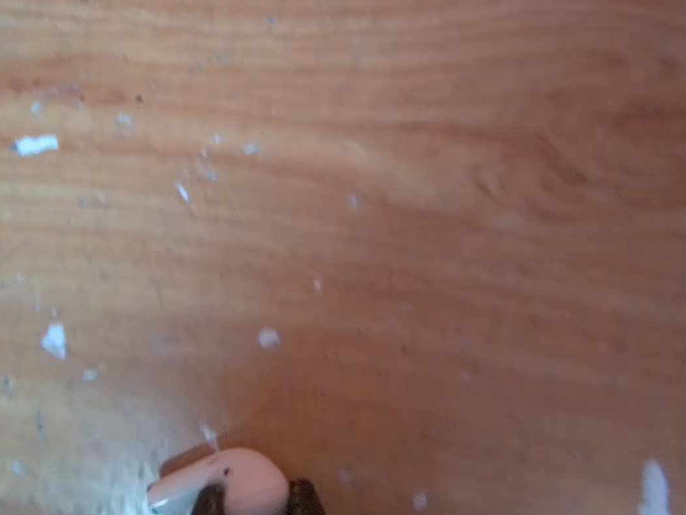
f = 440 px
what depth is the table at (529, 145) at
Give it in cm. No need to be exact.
11
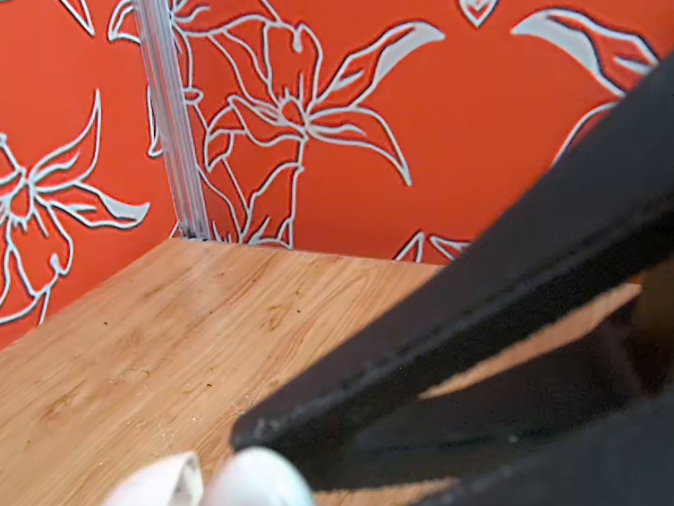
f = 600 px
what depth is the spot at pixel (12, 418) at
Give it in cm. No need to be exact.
53
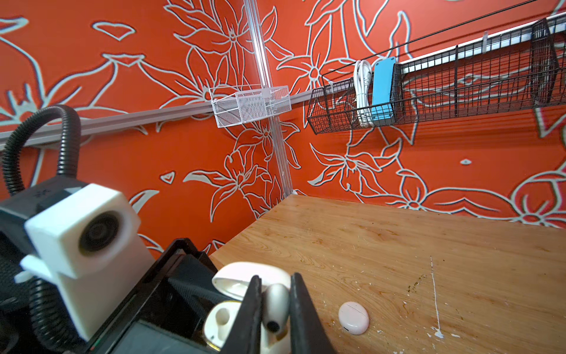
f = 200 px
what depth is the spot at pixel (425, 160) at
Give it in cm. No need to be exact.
59
